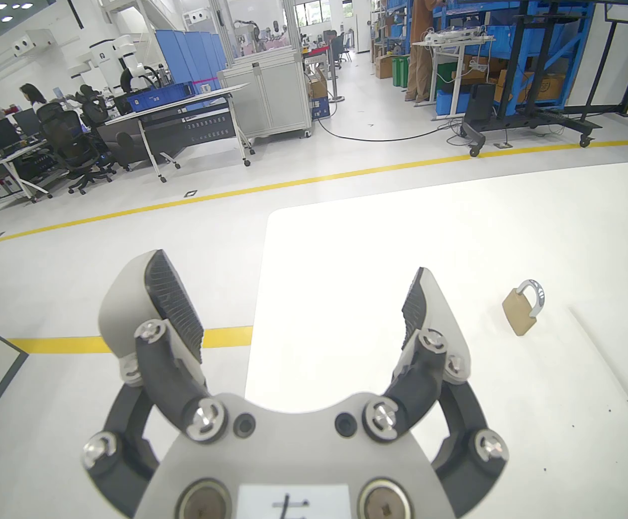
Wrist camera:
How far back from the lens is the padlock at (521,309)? Approx. 26.8 centimetres.
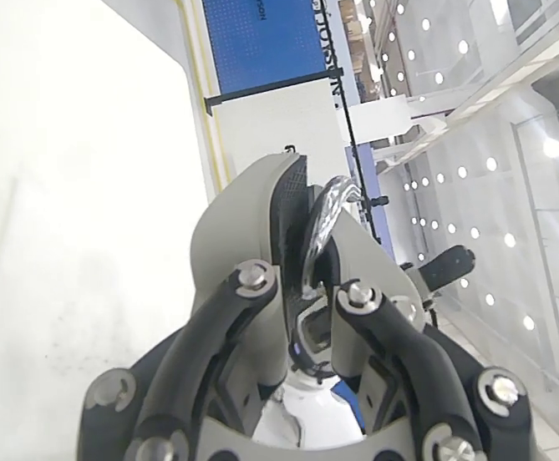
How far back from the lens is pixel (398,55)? Approx. 665.2 centimetres.
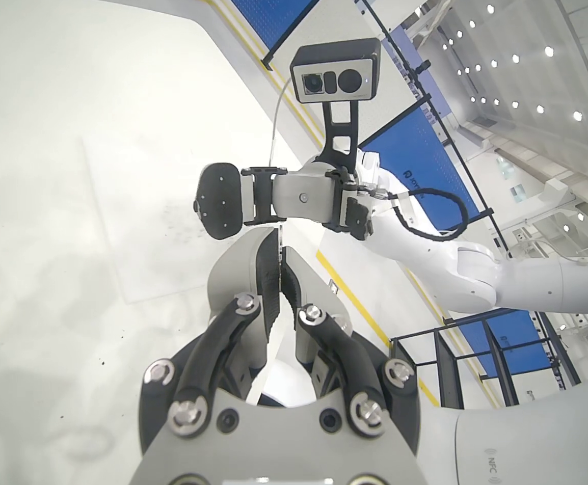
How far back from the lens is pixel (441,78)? Approx. 559.9 centimetres.
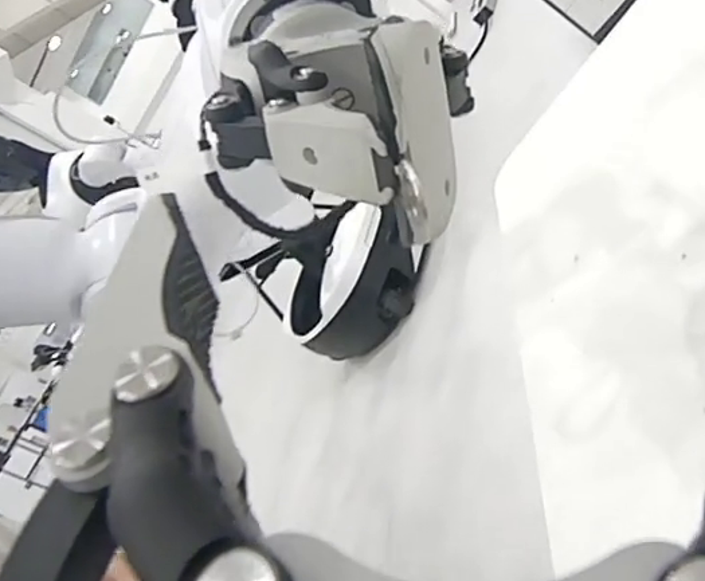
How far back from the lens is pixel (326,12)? Approx. 23.8 centimetres.
